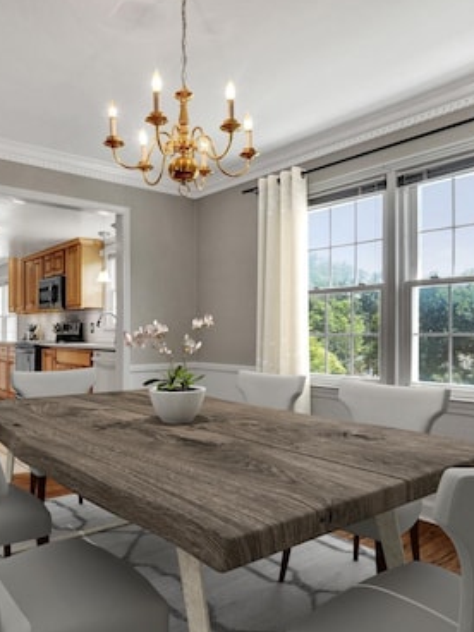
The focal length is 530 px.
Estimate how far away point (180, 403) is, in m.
1.963
